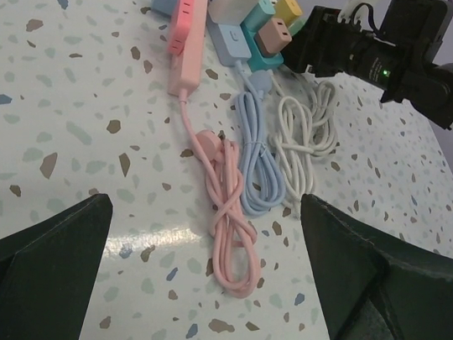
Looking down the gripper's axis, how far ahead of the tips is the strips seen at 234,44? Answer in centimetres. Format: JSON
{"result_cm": 35.5}
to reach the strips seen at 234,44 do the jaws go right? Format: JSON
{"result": true}
